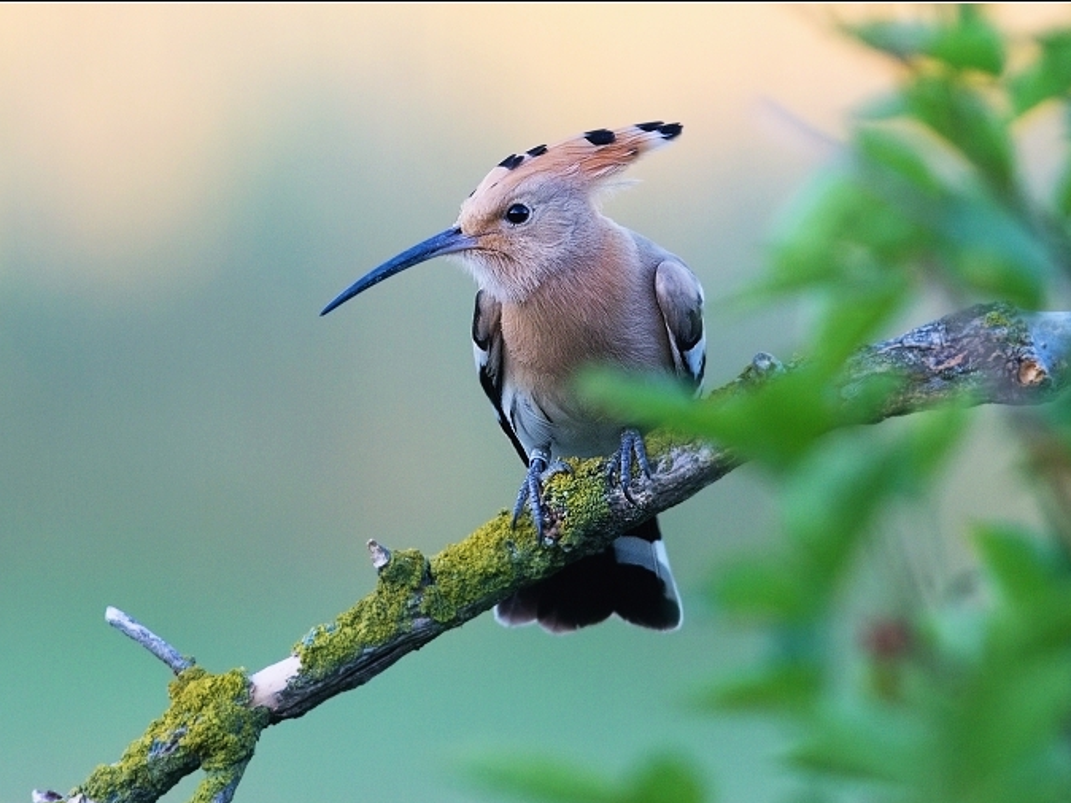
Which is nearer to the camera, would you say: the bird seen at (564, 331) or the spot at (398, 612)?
spot at (398, 612)

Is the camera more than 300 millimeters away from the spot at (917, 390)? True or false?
true

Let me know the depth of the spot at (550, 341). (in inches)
28.6

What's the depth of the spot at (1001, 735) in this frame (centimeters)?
32.1

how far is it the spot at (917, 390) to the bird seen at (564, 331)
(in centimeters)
22.4

